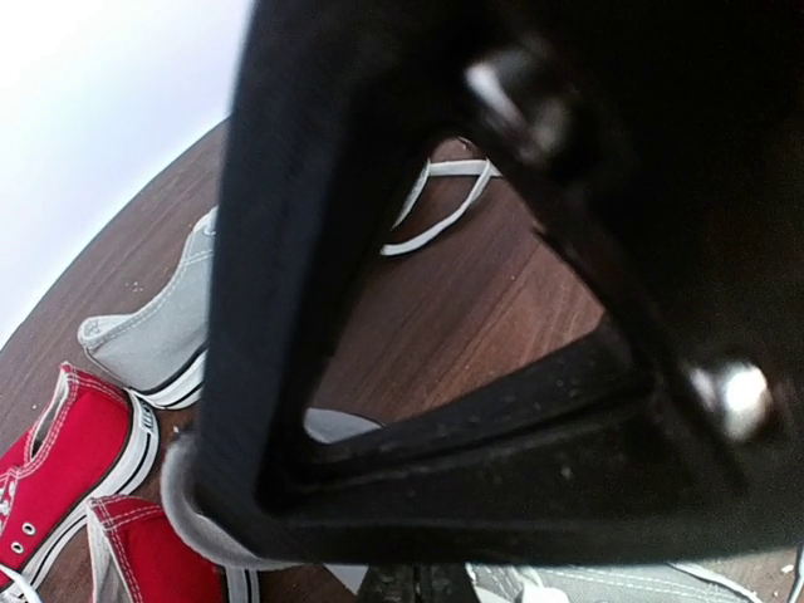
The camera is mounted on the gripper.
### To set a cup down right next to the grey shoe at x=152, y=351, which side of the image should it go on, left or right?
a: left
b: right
a

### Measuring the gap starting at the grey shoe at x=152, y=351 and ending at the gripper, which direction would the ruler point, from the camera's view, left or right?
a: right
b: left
a

